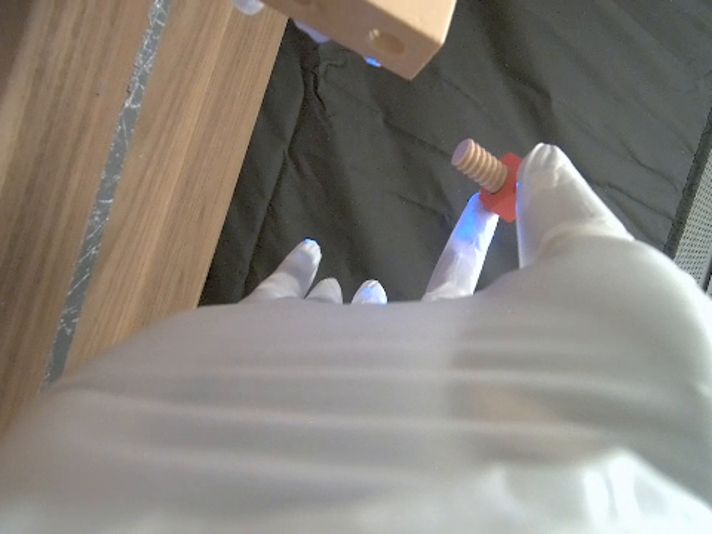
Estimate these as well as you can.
[INFO] the spot at pixel 362,122/the spot at pixel 85,181 farther from lens: the spot at pixel 362,122
[INFO] depth reading for the spot at pixel 282,149: 0.521 m
[INFO] the spot at pixel 279,120 observed depth: 0.519 m
[INFO] line length the spot at pixel 282,149 to the spot at pixel 183,202: 0.196 m
[INFO] Euclidean distance the spot at pixel 91,267 to the spot at pixel 378,239: 0.362 m
[INFO] range to the spot at pixel 378,239: 0.539 m
[INFO] farther from camera (the spot at pixel 183,202 vs the spot at pixel 91,267): the spot at pixel 183,202
